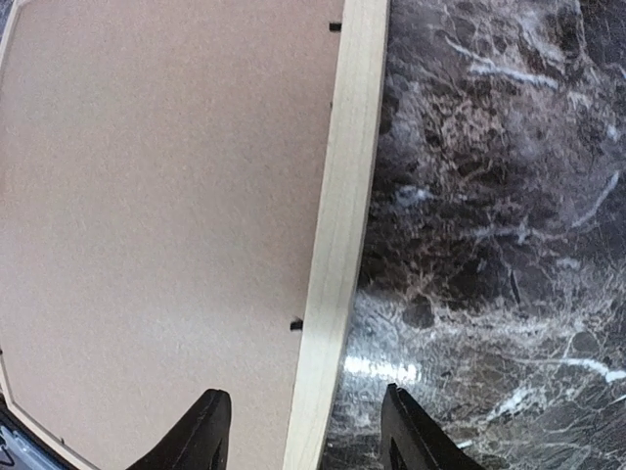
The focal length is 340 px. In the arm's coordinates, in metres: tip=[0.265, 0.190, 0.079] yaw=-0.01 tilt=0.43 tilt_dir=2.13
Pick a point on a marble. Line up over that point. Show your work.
Marble: pixel (490, 305)
Spot straight below the gripper: (331, 346)
Offset right in the picture ≈ 0.075 m
Offset up in the picture ≈ 0.014 m
Picture right, in the arm's axes = (cos(yaw), sin(yaw)) = (cos(-0.01), sin(-0.01)) = (1.000, -0.010)
Picture up, in the arm's axes = (-sin(yaw), cos(yaw)) = (0.010, 1.000)
Move = offset right × picture right + offset up × picture up = 0.075 × (1.000, -0.010) + 0.014 × (0.010, 1.000) = (0.075, 0.013) m
Goal = tip + move = (0.265, 0.190) + (0.075, 0.013) = (0.340, 0.203) m
Length of the move = √(0.075² + 0.013²) = 0.076 m
Lined up before moving (within 0.02 m)? 0.076 ≥ 0.02, so no
